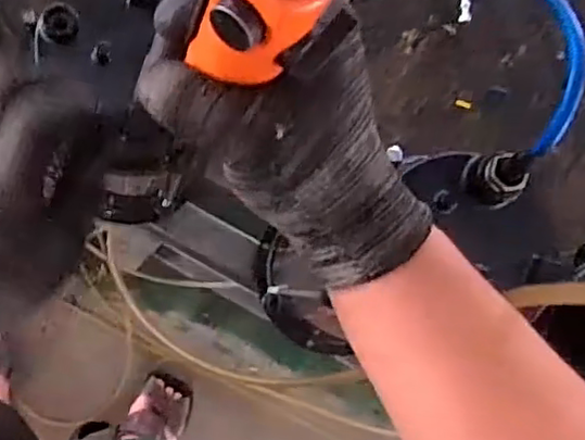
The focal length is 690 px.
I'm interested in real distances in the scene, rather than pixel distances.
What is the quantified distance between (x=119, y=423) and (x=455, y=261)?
113.2cm

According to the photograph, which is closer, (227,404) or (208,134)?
(208,134)

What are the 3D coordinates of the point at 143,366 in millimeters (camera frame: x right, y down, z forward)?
(-293, 289, 1334)

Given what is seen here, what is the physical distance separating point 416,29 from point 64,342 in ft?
2.941

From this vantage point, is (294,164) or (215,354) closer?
(294,164)

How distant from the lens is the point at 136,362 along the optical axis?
4.364 feet

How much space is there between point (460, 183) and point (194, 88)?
0.210m

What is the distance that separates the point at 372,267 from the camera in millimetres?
306

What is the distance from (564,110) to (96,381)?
111.8 centimetres

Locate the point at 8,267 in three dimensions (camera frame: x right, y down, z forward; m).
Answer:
(-0.136, 0.023, 0.313)

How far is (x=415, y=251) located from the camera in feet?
1.008

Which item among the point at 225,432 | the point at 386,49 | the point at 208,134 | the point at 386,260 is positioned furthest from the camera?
the point at 225,432

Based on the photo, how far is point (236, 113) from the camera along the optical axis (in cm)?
26.4

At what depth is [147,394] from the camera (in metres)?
1.330

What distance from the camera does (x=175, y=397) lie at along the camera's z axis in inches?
52.84

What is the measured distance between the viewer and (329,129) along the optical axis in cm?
28.0

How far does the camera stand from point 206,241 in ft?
2.066

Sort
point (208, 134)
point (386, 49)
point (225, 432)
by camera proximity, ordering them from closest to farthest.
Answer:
point (208, 134) < point (386, 49) < point (225, 432)

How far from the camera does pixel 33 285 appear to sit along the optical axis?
329 mm

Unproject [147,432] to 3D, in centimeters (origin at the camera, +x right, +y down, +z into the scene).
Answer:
(-28.2, 41.3, 131.6)

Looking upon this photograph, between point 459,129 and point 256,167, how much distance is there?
48.2 centimetres

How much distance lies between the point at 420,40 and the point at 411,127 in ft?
0.289

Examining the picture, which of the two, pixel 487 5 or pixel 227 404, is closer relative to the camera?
pixel 487 5
